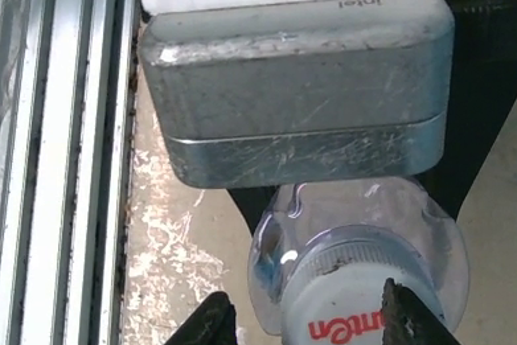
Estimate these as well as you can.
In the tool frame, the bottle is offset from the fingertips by 0.004 m to the right, 0.005 m up and 0.015 m forward.
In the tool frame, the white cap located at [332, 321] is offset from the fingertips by 0.004 m to the right, 0.002 m down and 0.000 m forward.
